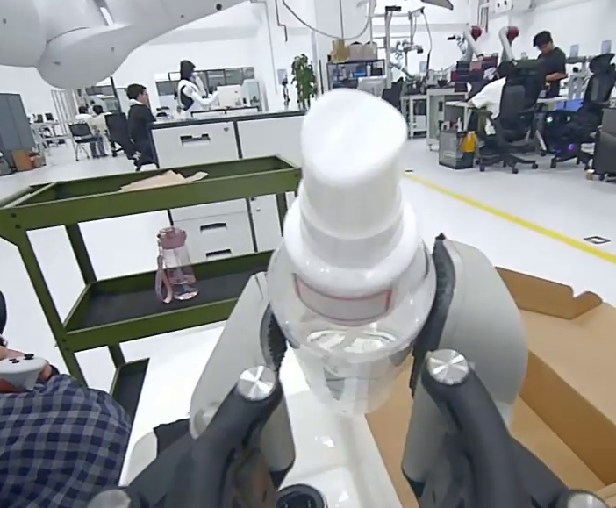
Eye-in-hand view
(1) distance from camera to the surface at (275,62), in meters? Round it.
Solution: 6.03 meters
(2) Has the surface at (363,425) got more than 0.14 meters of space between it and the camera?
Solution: yes
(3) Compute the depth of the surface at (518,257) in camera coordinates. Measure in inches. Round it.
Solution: 88 inches
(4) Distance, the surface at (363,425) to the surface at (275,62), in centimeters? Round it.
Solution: 635 centimeters
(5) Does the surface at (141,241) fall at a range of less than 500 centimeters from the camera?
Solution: yes
